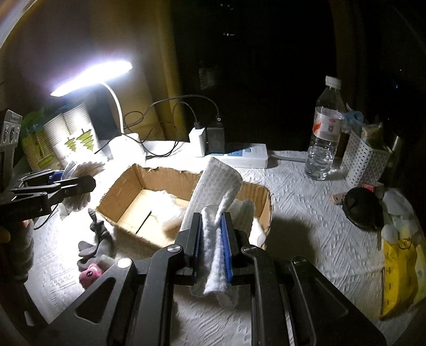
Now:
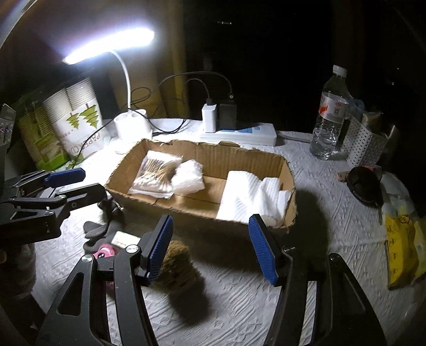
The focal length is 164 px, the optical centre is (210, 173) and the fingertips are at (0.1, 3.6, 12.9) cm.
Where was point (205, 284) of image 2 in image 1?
[179, 309]
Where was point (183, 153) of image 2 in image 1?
[169, 179]
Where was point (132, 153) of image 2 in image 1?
[123, 177]
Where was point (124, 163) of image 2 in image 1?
[115, 186]
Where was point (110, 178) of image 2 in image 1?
[100, 201]
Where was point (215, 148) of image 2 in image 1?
[197, 177]
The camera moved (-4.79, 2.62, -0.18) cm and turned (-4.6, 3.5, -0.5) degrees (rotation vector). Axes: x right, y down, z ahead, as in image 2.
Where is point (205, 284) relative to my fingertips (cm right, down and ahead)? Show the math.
Match in image 1: (179, 309)
Lens distortion: too large to triangulate
Depth ≈ 17.3 cm
Right of the camera ≈ -0.7 cm
Down from the camera ≈ 14.1 cm
From the fingertips = (right, down, depth) - fingertips = (-0.7, 14.1, 17.3) - (0.1, 3.6, 12.9) = (-0.8, 10.5, 4.4) cm
Between the fingers? no
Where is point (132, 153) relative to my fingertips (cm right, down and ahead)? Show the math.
Match in image 1: (123, 177)
Lens distortion: too large to triangulate
Depth ≈ 26.9 cm
Right of the camera ≈ -14.1 cm
Down from the camera ≈ -3.5 cm
From the fingertips = (right, down, depth) - fingertips = (-14.1, -3.5, 26.9) - (0.1, 3.6, 12.9) = (-14.2, -7.1, 14.0) cm
Between the fingers? no
